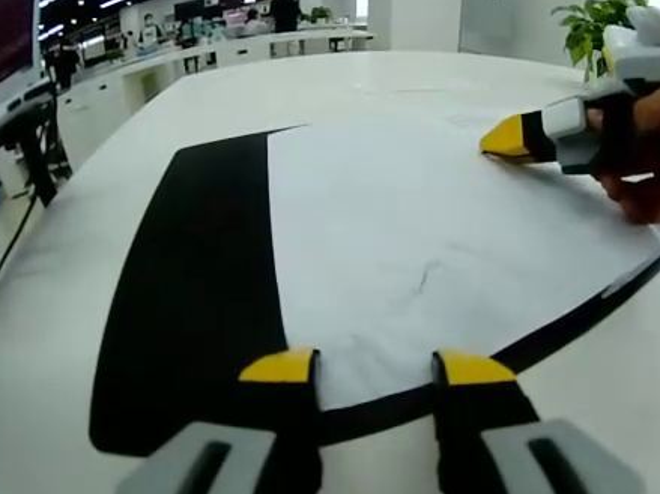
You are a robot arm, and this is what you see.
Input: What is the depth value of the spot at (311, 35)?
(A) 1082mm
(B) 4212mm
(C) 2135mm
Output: C
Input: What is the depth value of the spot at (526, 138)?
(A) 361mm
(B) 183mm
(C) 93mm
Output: B
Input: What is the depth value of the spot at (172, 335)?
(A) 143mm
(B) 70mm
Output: A
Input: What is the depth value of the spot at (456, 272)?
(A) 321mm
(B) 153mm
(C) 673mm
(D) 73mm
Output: B
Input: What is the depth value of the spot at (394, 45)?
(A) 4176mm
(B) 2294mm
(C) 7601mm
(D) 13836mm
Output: B
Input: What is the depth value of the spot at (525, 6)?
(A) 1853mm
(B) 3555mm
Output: A
